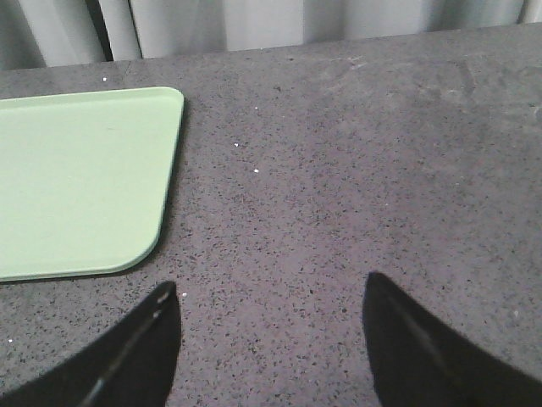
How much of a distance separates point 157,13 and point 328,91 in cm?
25.8

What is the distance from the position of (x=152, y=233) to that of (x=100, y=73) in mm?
327

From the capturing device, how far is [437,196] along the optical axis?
1.188ft

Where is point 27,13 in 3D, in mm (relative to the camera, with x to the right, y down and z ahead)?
(-322, -240, 562)

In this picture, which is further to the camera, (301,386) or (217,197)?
(217,197)

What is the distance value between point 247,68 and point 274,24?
0.280 feet

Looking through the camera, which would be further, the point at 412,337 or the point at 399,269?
the point at 399,269

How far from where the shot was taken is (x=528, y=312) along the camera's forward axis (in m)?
0.28

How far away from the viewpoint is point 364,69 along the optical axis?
52.6 cm

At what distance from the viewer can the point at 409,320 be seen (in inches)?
3.42

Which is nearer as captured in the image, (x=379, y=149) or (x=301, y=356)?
(x=301, y=356)

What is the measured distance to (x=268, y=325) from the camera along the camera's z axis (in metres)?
0.29

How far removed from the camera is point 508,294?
292 mm

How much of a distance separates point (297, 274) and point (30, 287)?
8.11 inches

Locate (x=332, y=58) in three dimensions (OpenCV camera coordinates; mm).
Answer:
(84, -179, 553)

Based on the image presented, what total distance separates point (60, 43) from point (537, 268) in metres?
0.61

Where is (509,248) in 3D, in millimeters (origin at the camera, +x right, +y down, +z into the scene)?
(182, 42, 318)

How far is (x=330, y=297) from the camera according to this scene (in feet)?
0.98

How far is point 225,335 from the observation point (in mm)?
285

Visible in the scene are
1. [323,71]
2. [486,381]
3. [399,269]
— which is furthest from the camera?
[323,71]

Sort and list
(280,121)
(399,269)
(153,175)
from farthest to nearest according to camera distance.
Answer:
(280,121) → (153,175) → (399,269)

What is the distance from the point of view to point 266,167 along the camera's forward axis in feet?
1.33

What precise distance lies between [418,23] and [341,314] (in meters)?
0.47
